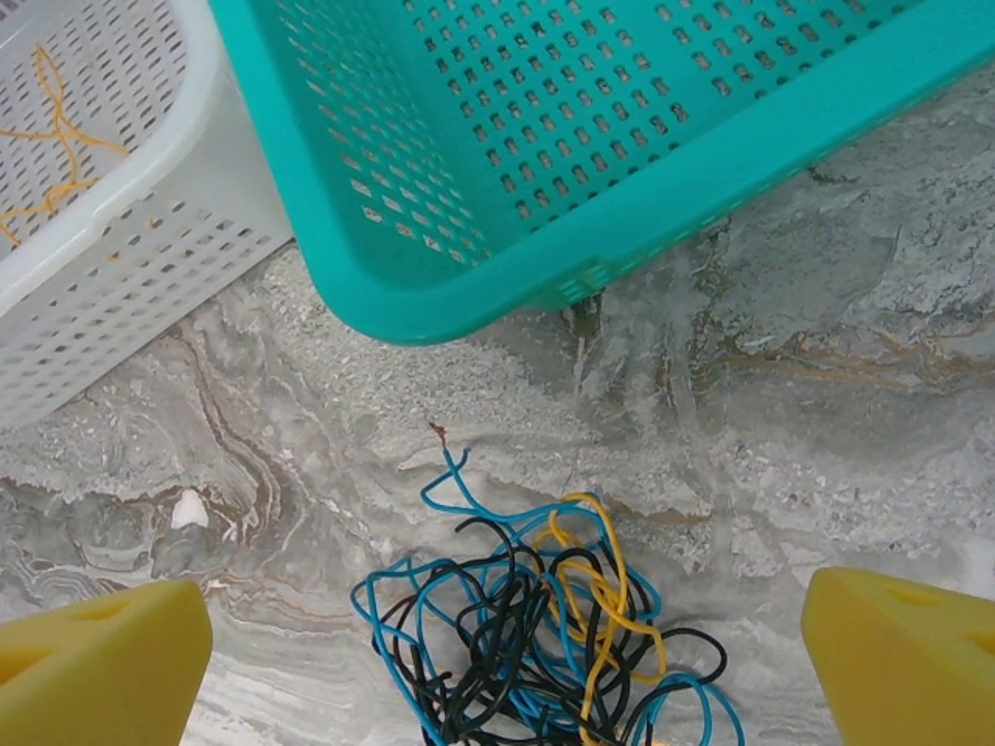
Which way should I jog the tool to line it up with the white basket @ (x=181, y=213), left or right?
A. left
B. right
A.
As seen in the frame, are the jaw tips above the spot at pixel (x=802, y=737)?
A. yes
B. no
A.
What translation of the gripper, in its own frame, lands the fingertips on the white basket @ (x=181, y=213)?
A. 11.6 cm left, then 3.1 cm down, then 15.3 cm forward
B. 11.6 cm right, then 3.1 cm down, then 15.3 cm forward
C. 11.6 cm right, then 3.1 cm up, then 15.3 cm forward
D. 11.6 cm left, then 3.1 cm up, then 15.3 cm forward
D.
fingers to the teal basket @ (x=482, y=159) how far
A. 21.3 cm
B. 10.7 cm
A.
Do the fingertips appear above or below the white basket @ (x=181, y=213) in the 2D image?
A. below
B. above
A.
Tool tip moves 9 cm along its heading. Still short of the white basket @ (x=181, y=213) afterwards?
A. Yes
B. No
A.
